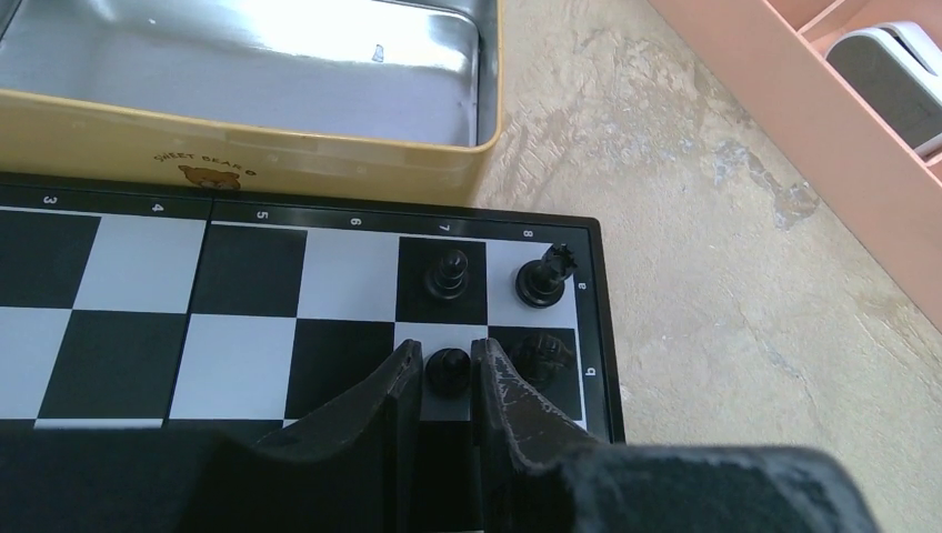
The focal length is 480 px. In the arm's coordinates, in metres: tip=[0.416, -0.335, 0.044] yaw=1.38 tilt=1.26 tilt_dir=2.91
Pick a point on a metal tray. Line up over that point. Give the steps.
Metal tray: pixel (334, 67)
Spot straight below the gripper: (450, 358)
Offset right in the picture ~ -0.053 m
Offset up in the picture ~ 0.129 m
Picture right, in the arm's axes = (cos(yaw), sin(yaw)) = (cos(1.38), sin(1.38)) = (0.190, 0.982)
Picture up, in the arm's axes = (-sin(yaw), cos(yaw)) = (-0.982, 0.190)
Move = offset right * picture right + offset up * picture up = -0.053 * (0.190, 0.982) + 0.129 * (-0.982, 0.190) = (-0.137, -0.028) m
Goal = tip + move = (0.416, -0.335) + (-0.137, -0.028) = (0.279, -0.363) m
Length of the move = sqrt((-0.137)**2 + (-0.028)**2) = 0.140 m
Lined up before moving (within 0.02 m)? 0.140 >= 0.02, so no
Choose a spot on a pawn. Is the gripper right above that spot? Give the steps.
Pawn: pixel (446, 277)
Spot straight below the gripper: (450, 358)
Offset right in the picture ~ -0.002 m
Offset up in the picture ~ 0.027 m
Picture right, in the arm's axes = (cos(yaw), sin(yaw)) = (cos(1.38), sin(1.38)) = (0.190, 0.982)
Picture up, in the arm's axes = (-sin(yaw), cos(yaw)) = (-0.982, 0.190)
Move = offset right * picture right + offset up * picture up = -0.002 * (0.190, 0.982) + 0.027 * (-0.982, 0.190) = (-0.027, 0.003) m
Goal = tip + move = (0.416, -0.335) + (-0.027, 0.003) = (0.389, -0.332) m
Length of the move = sqrt((-0.027)**2 + 0.003**2) = 0.027 m
Lined up (within 0.02 m)? 0.027 >= 0.02, so no
